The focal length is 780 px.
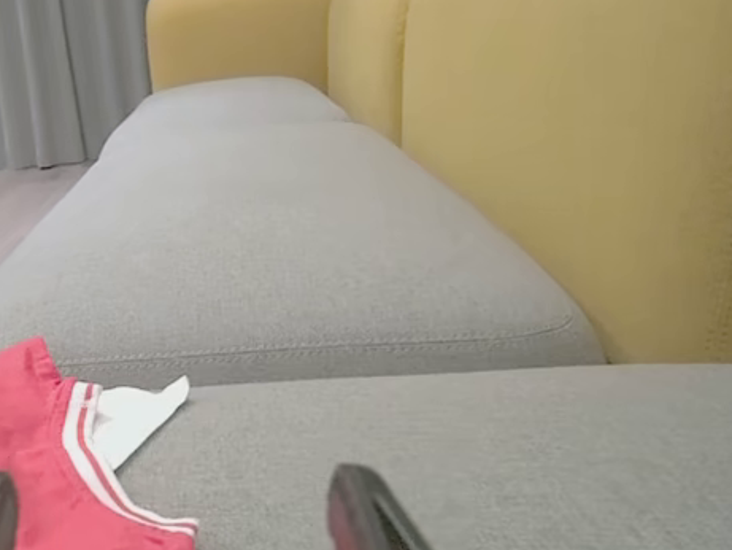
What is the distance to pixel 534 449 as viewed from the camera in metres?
0.371

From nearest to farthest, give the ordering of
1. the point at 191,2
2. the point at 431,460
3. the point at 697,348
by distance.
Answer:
the point at 431,460
the point at 697,348
the point at 191,2

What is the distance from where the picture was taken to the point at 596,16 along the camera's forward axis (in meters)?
0.775

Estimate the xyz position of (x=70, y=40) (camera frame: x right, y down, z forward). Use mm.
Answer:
(-1300, -1053, 3521)

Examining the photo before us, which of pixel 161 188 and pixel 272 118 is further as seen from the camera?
pixel 272 118

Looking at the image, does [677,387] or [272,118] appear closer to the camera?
[677,387]

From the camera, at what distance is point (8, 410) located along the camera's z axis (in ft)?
1.150

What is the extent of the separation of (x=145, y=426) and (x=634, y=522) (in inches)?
8.54

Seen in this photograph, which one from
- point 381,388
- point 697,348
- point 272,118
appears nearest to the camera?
point 381,388

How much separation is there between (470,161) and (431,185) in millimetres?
125

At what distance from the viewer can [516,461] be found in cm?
35.8

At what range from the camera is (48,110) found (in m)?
3.576

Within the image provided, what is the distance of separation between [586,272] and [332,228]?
23.1 cm

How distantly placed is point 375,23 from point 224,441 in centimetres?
165.2

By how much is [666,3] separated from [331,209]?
1.129ft

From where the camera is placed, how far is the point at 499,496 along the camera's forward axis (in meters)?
0.329

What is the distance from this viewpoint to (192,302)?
646mm

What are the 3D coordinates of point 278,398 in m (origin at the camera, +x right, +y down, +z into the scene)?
(-0.045, 0.065, 0.423)

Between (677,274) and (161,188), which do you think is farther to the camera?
(161,188)

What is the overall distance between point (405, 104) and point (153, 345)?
44.00 inches

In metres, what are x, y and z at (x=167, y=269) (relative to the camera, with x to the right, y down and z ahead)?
(-0.174, -0.008, 0.695)

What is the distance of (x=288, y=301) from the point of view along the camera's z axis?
2.136 ft

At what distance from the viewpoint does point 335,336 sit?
61.9cm
